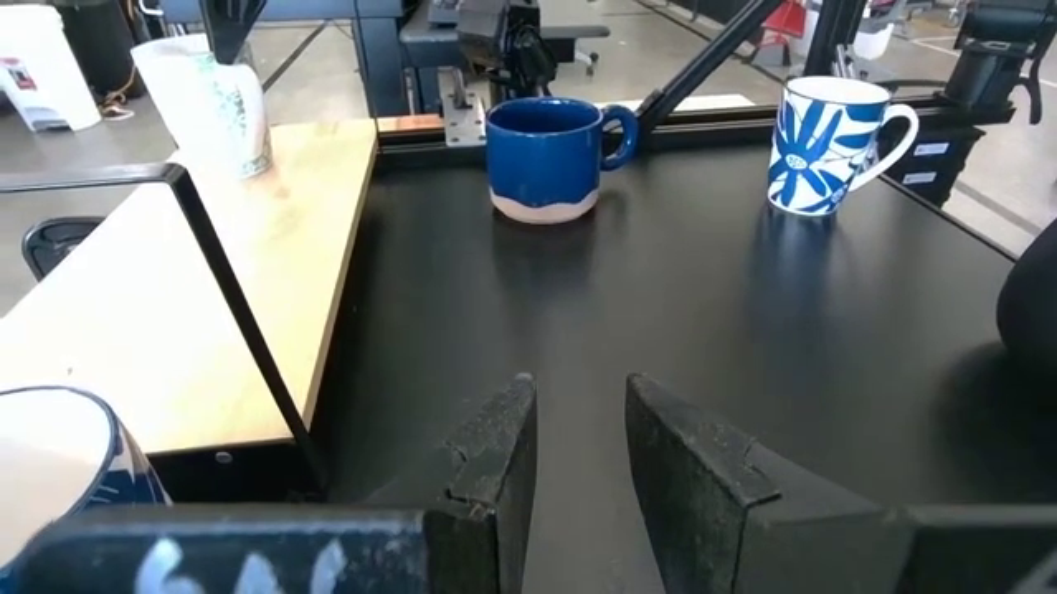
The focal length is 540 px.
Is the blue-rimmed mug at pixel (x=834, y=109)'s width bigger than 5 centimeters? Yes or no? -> yes
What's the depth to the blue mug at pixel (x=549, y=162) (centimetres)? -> I'd say 44.9 centimeters.
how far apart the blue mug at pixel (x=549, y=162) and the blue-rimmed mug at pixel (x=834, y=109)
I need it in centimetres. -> Around 23.3 centimeters, point to point.
